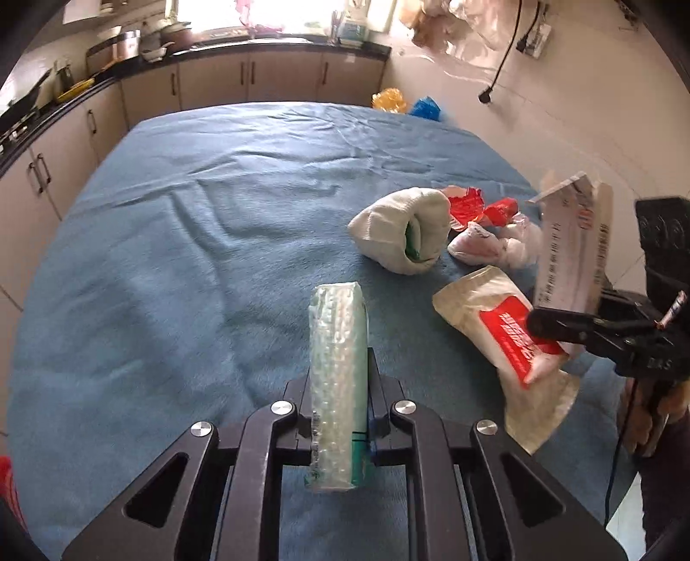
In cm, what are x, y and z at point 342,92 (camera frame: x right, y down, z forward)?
(-0.5, -102.4, 112.1)

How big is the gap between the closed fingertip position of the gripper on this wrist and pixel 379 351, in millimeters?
27

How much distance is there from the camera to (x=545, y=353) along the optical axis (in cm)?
11.9

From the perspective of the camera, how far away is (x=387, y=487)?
10.3 cm

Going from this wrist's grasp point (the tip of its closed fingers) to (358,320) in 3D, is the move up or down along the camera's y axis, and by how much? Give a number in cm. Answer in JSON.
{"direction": "up", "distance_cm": 2.3}

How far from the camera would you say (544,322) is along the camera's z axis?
118mm

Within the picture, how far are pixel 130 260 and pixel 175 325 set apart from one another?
0.240 feet

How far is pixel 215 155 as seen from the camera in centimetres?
24.0

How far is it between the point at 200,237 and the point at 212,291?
5.1 cm

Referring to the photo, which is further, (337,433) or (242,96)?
(242,96)

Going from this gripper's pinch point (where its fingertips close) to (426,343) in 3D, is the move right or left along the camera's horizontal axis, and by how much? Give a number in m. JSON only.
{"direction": "right", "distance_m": 0.051}

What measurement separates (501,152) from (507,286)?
610 mm

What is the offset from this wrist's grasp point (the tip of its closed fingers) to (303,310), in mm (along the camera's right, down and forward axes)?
(-23, -21, 24)

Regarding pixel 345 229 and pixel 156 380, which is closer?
pixel 156 380

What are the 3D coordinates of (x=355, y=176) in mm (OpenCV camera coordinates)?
(12, -111, 250)

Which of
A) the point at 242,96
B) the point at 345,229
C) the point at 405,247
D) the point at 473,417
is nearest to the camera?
the point at 473,417

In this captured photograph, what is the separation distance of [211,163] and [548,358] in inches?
12.86

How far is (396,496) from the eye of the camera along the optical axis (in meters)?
0.100

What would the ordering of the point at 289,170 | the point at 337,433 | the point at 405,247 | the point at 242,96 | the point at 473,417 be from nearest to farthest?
the point at 337,433
the point at 473,417
the point at 405,247
the point at 289,170
the point at 242,96

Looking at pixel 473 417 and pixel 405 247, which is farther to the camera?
pixel 405 247

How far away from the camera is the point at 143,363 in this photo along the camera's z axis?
0.370 ft

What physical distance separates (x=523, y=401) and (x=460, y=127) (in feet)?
2.776

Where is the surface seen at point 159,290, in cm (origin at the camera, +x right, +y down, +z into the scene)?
(-11.8, 0.2, 14.1)

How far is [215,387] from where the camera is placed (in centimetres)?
11.7

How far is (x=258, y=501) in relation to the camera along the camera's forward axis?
43mm

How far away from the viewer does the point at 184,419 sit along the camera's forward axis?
103mm

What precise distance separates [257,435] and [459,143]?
517mm
